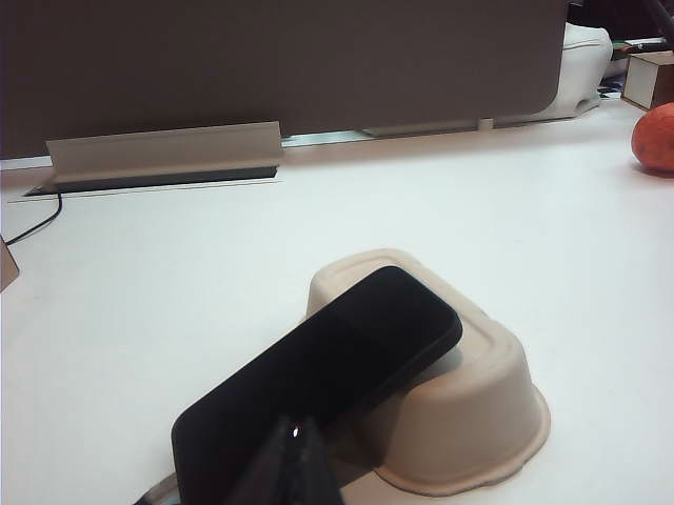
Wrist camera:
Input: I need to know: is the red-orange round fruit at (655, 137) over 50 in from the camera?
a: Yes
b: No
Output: b
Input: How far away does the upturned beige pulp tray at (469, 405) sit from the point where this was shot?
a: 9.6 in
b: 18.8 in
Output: a
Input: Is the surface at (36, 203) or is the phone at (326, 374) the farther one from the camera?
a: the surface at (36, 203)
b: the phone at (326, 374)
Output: a
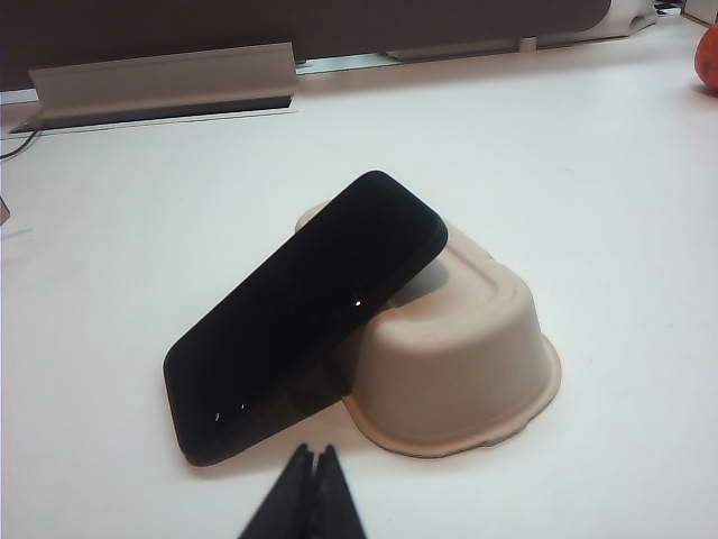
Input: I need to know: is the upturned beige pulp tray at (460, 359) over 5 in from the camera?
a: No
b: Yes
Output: b
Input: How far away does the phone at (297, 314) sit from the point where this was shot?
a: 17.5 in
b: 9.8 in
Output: b
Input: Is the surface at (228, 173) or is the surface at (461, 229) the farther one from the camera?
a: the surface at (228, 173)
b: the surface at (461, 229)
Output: a
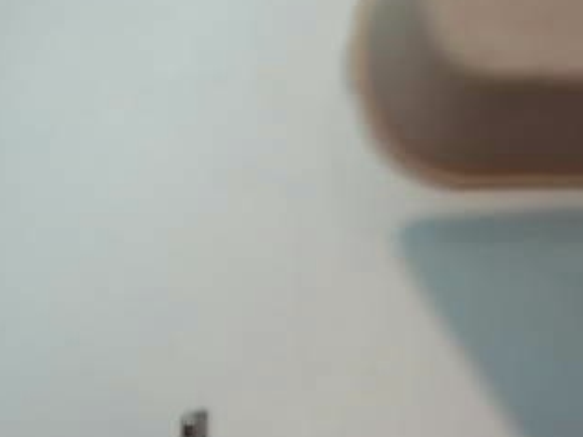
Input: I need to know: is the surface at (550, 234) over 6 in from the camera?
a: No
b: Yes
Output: b
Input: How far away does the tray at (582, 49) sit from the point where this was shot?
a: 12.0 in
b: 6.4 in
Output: a
